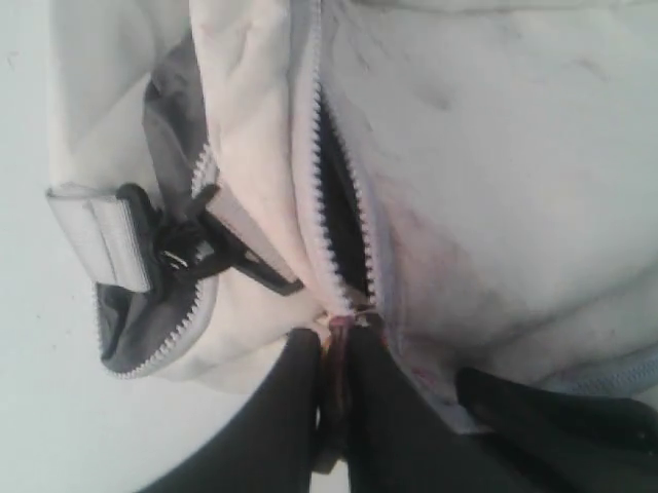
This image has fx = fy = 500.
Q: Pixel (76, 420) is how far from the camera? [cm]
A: I'd estimate 26 cm.
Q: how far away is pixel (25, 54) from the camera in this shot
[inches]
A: Looks like 11 in.
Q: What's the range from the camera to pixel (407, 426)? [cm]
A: It's roughly 8 cm from the lens.
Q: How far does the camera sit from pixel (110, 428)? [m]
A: It's about 0.27 m away.
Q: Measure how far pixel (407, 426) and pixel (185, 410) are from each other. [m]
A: 0.23 m or so.
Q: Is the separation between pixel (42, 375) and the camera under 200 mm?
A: no
